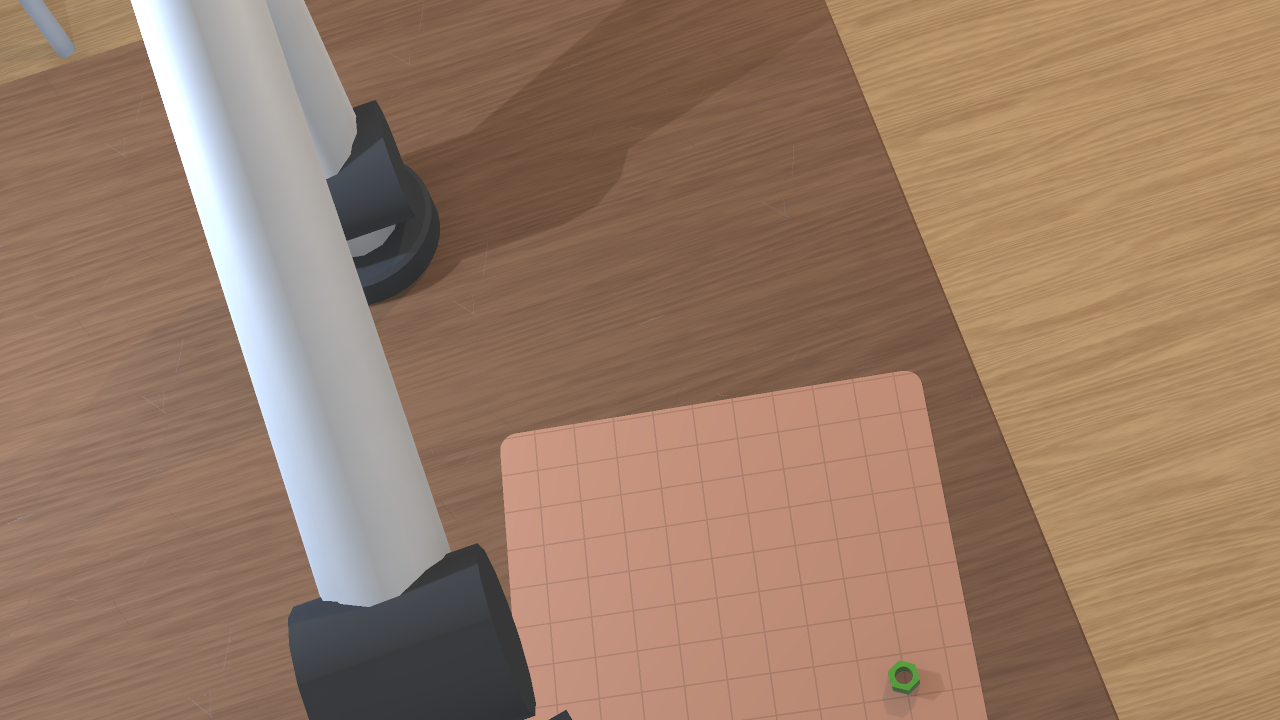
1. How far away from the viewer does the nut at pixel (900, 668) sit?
1.25 meters.
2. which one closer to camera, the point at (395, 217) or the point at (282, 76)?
The point at (282, 76).
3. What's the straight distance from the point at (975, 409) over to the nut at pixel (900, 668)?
0.21 meters.
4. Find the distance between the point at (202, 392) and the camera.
1.45 meters.
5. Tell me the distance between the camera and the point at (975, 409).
1.34 meters.
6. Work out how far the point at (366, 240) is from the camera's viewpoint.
1.43 meters.
